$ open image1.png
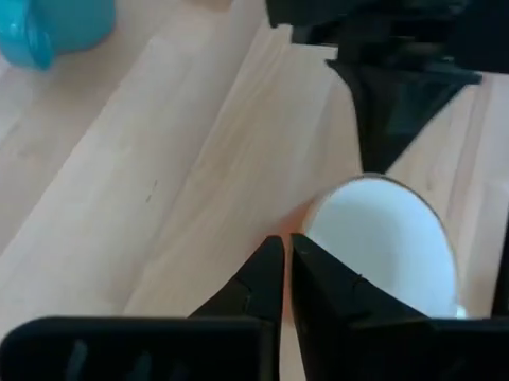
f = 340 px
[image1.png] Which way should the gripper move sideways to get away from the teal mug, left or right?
right

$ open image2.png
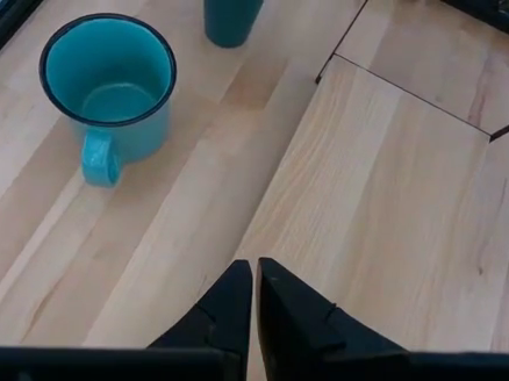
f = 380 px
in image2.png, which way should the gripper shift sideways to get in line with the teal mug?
left

